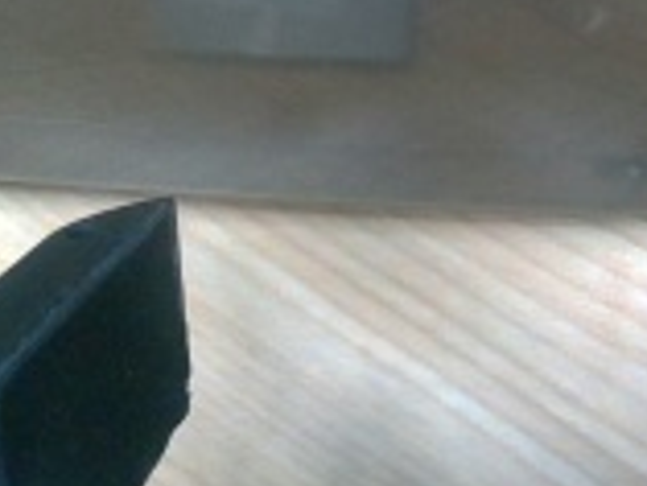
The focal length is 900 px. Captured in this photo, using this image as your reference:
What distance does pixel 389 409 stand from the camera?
132 millimetres

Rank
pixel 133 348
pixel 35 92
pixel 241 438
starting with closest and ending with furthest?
pixel 133 348, pixel 35 92, pixel 241 438

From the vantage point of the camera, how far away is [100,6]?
0.306ft

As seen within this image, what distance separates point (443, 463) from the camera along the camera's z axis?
12.7 centimetres

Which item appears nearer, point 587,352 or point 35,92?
point 35,92

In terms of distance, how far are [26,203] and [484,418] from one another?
0.083 m

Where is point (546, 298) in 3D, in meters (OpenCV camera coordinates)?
(0.035, 0.009, 0.139)

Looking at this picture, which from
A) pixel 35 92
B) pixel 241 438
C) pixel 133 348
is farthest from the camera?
pixel 241 438

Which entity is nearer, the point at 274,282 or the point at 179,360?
the point at 179,360

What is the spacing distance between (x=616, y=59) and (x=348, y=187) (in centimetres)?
5.2

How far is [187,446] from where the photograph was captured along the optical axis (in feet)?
0.432

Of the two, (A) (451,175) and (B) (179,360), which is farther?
(A) (451,175)

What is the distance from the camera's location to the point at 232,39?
0.095m

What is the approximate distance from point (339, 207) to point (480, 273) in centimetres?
2.6

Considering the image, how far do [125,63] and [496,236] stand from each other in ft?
0.227

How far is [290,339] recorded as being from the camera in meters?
0.139

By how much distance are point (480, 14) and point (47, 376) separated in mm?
59

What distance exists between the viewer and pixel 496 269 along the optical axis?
0.143 m

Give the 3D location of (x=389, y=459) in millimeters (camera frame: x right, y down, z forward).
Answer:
(10, 31, 128)

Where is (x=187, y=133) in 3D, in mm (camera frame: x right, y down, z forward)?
(-17, -14, 118)

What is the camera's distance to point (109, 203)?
149mm

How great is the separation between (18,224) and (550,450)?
0.092 metres

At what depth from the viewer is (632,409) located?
5.04 inches
